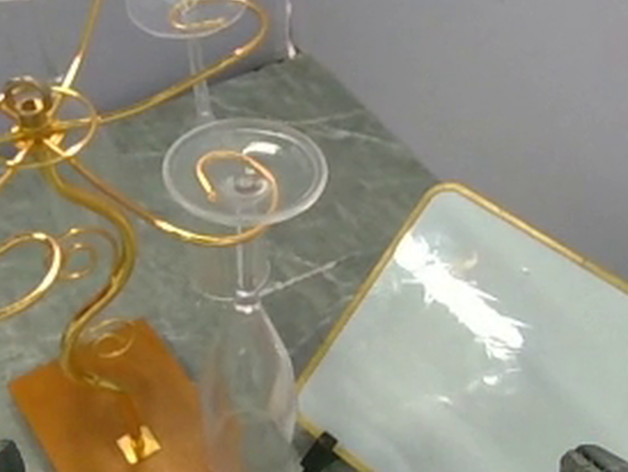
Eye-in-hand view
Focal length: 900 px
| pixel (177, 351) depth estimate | 73.4 cm |
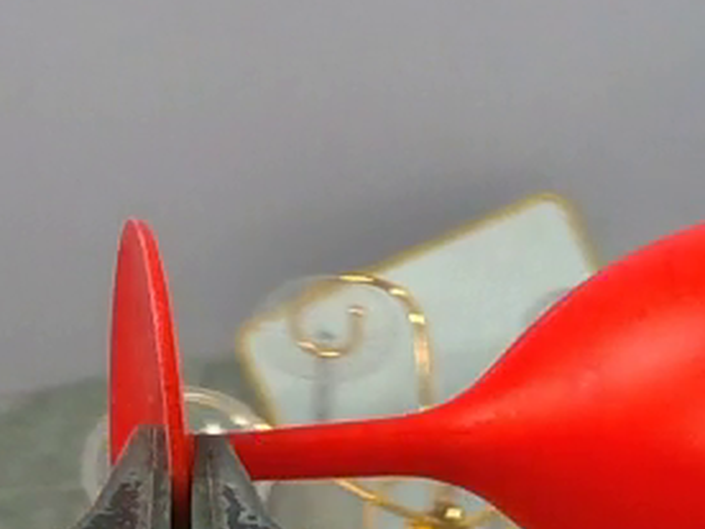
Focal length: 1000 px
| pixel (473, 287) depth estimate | 76.9 cm |
